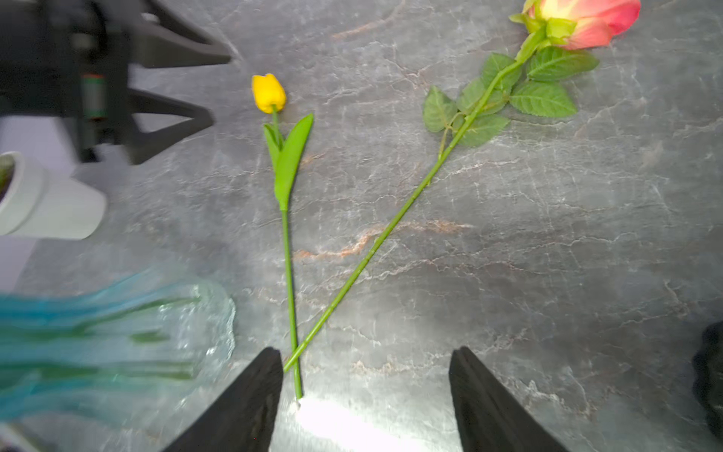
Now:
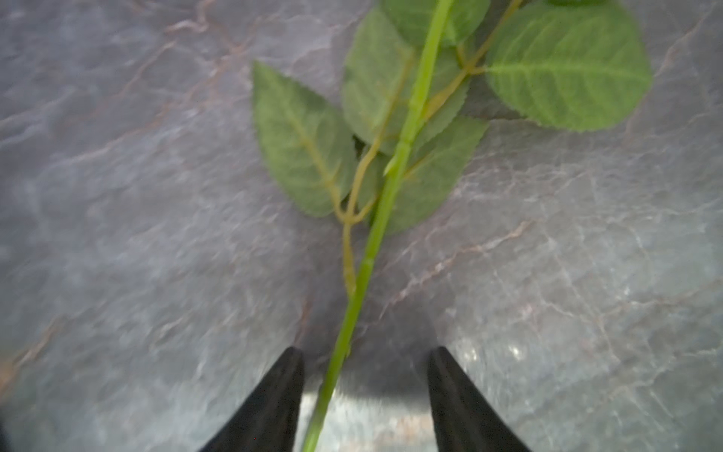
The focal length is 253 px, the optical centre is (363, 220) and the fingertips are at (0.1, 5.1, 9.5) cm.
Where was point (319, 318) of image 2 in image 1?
[421, 171]
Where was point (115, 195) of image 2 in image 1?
[368, 115]
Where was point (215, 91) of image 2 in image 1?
[414, 93]
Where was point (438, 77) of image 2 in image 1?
[493, 98]
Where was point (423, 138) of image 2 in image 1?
[482, 116]
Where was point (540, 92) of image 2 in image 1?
[524, 103]
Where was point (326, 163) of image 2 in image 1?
[444, 117]
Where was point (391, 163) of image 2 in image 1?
[467, 117]
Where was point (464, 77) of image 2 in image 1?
[503, 100]
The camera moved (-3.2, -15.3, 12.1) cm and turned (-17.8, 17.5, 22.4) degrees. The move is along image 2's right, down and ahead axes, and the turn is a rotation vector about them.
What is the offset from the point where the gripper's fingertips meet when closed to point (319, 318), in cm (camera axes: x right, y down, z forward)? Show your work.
In image 1: (421, 171)
Lens distortion: small
Without the rotation = (421, 171) rotated by (17.8, -17.5, -22.4) degrees = (304, 78)
Disparity in y = 78 - 318 = -240 px
Pixels from centre = 78 - 220 = -142 px
Depth = (focal length * move down - pixels from centre * move ahead) / disparity = (253 * (-15.3) - (-142) * 12.1) / (-240) = (-3870.9 - (-1718.2)) / (-240) = -2152.7 / (-240) = 9.0 cm
Right of the camera ~ -1.5 cm
Down from the camera ~ 3.3 cm
Offset = (right, down, depth) - fingertips = (-1.5, 3.3, 9.0) - (0.1, 5.1, 9.5) = (-1.6, -1.8, -0.5) cm
Between the fingers? no
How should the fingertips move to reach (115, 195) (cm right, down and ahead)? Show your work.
In image 1: (368, 115)
Lens distortion: small, but non-square pixels can throw off triangulation
Estimated depth ~ 9.5 cm
Right of the camera = (x - centre x) * depth / focal length = (115 - 363) * 9.5 / 253 = -9.3 cm
Down from the camera = (y - centre y) * depth / focal length = (195 - 220) * 9.5 / 253 = -0.9 cm
Offset = (right, down, depth) - fingertips = (-9.3, -0.9, 9.5) - (0.1, 5.1, 9.5) = (-9.4, -6.0, 0.0) cm
Between the fingers? no
